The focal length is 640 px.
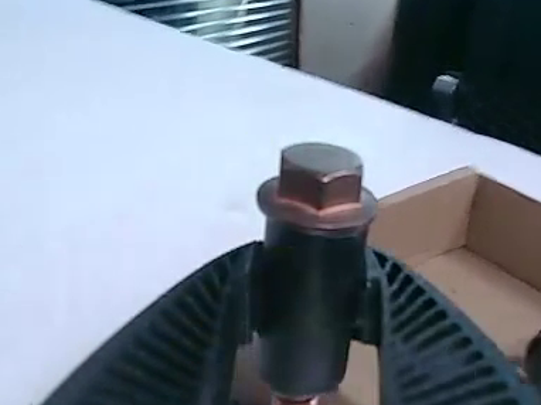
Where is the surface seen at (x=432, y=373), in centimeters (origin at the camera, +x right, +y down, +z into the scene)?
(2.3, 2.5, 9.2)

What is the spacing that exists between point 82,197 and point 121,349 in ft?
0.847

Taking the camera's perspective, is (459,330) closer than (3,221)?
Yes

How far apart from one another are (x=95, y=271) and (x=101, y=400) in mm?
214

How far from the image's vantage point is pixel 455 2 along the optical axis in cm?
147.1

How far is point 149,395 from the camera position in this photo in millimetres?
92

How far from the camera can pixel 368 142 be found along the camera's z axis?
430 millimetres

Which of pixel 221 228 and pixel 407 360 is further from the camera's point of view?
pixel 221 228

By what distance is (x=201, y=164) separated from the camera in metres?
0.392

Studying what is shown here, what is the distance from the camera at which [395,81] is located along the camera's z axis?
1.412 meters

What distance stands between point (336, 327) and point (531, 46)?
0.699 metres

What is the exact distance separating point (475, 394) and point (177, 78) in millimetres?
447

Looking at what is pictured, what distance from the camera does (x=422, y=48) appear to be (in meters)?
1.478

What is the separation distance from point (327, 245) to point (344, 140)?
31.7 centimetres

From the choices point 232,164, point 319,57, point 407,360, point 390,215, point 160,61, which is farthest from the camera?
point 319,57

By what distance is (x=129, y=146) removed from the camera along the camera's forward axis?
0.401 m

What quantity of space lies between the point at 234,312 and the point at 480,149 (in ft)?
1.171

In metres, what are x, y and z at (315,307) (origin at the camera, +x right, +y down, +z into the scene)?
(0.008, 0.020, 0.121)

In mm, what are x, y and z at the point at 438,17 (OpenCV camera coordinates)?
(401, -443, 1479)

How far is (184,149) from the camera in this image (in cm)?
40.6

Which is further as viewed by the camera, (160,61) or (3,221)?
(160,61)

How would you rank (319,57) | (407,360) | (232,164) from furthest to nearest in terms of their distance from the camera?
(319,57) > (232,164) > (407,360)

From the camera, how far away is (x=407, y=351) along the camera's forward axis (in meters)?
0.097
